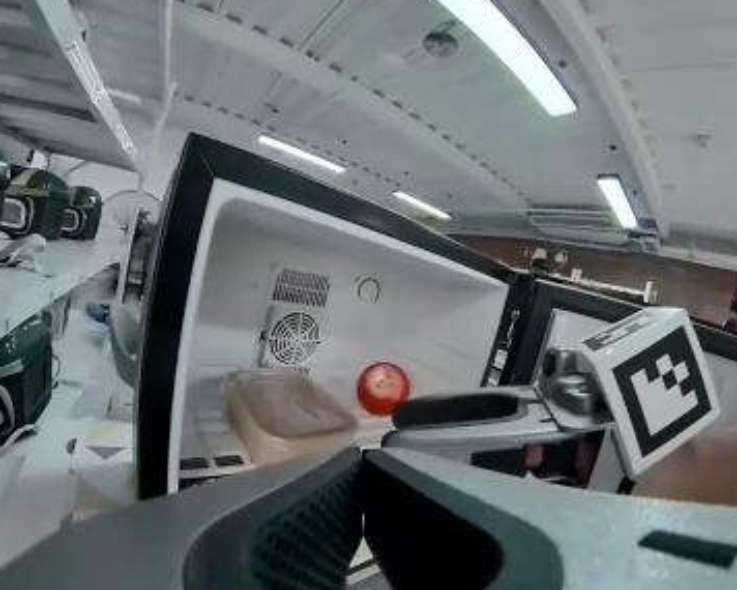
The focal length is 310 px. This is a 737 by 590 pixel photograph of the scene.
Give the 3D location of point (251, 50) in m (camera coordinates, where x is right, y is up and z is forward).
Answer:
(-0.932, 2.004, 2.067)

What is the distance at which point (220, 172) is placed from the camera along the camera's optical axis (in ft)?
0.553

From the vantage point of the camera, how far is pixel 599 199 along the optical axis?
3.487 meters

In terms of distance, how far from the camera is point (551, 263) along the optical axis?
4.245 meters

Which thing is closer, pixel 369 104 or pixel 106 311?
pixel 106 311

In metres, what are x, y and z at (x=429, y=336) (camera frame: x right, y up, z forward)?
(0.096, -0.065, 0.484)

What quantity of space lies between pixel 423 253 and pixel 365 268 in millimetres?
228

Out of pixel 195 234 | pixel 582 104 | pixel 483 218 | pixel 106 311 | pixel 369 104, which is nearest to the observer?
pixel 195 234

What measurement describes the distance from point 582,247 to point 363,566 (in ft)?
16.399

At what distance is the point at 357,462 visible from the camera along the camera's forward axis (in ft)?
0.320

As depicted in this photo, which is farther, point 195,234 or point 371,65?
point 371,65

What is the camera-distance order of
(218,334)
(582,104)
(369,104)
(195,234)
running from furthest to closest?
(369,104) > (582,104) > (218,334) > (195,234)

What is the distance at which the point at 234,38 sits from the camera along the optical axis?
1961 mm

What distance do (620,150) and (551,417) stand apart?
3.402 metres

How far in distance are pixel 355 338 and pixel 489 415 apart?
0.335 meters

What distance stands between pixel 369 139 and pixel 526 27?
2.512m

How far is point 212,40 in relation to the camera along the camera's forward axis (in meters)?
1.909

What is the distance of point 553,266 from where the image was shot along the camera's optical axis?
4.223 m

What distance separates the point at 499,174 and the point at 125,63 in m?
4.086

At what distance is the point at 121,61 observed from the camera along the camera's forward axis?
0.924 metres

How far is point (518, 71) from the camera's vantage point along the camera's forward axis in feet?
4.830

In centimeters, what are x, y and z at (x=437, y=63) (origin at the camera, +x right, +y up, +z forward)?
(55.3, 180.2, 208.6)

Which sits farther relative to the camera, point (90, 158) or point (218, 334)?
point (90, 158)
